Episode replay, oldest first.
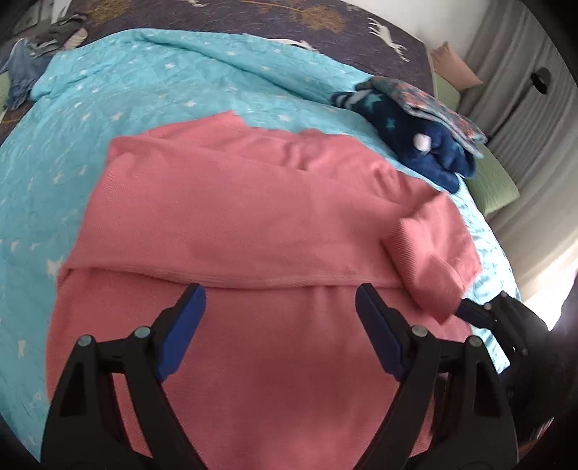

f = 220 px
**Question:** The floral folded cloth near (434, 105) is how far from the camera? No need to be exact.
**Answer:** about 10 inches

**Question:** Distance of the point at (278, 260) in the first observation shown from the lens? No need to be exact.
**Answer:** about 6 inches

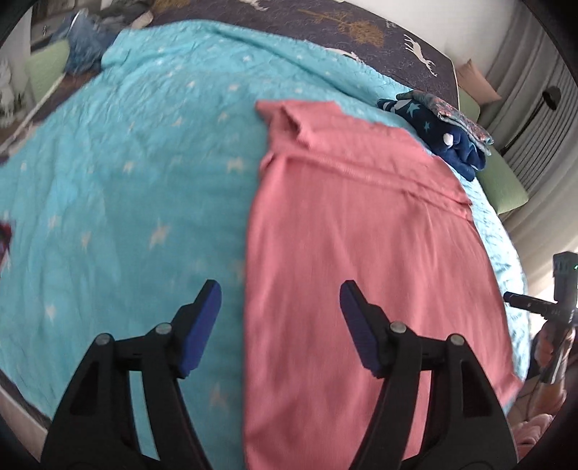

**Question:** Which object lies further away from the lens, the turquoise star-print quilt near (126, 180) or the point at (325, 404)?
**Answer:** the turquoise star-print quilt near (126, 180)

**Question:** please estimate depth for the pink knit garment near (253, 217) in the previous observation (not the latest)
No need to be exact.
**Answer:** about 6 inches

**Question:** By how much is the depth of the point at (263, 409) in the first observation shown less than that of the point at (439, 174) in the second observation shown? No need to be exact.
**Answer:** 9 inches

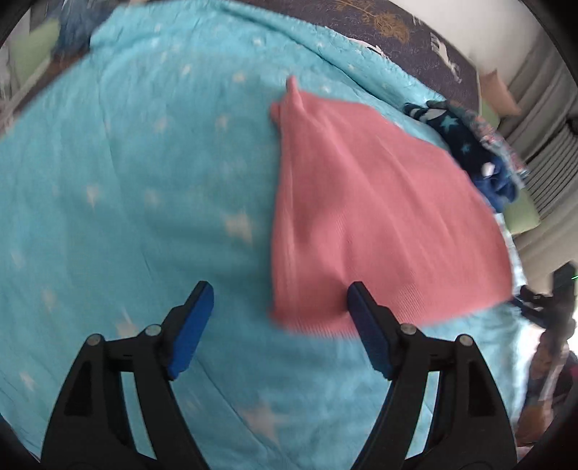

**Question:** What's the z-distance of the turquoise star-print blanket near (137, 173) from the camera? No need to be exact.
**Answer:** about 7 inches

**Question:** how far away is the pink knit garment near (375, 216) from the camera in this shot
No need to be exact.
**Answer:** about 5 inches

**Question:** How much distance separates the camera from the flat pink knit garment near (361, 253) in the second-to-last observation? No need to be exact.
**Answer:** about 7 inches

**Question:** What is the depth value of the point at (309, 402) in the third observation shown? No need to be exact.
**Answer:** about 4 inches

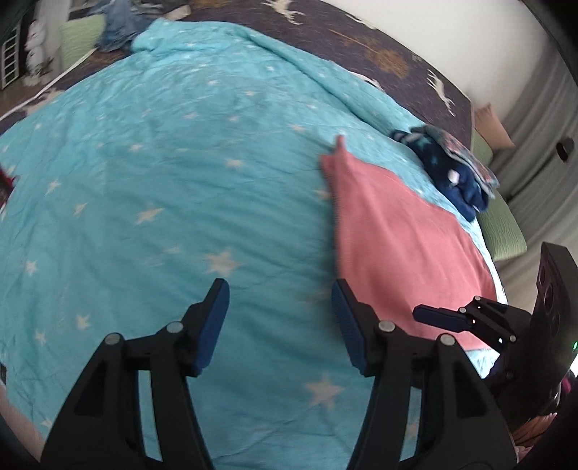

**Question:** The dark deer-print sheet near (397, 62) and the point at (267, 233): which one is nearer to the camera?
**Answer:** the point at (267, 233)

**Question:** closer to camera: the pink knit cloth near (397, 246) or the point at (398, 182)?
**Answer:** the pink knit cloth near (397, 246)

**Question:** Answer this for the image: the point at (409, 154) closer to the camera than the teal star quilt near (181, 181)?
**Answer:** no

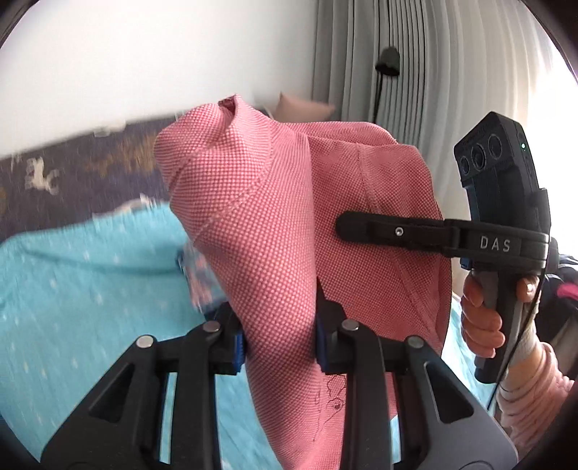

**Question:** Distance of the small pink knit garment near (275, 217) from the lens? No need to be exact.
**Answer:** about 3 inches

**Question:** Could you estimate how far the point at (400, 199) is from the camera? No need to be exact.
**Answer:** about 5 inches

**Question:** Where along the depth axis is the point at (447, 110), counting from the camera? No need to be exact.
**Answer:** about 30 inches

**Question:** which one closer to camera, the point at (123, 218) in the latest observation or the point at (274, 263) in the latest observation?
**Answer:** the point at (274, 263) in the latest observation

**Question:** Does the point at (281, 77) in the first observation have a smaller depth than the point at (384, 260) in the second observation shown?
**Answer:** no

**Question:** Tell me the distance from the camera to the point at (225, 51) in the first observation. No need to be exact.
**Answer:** about 19 inches

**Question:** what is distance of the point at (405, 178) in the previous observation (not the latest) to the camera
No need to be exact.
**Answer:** about 14 inches

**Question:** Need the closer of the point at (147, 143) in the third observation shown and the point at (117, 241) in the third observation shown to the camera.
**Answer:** the point at (117, 241) in the third observation shown

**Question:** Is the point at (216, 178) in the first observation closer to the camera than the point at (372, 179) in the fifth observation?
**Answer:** no

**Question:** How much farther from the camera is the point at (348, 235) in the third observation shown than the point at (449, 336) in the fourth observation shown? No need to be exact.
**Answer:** 3 inches

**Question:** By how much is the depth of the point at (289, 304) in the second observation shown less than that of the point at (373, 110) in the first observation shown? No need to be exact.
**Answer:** 9 inches

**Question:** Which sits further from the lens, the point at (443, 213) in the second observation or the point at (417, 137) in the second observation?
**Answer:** the point at (417, 137) in the second observation

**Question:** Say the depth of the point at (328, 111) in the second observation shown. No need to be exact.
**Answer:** about 13 inches

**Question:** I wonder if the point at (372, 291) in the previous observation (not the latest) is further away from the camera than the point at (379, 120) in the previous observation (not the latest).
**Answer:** no

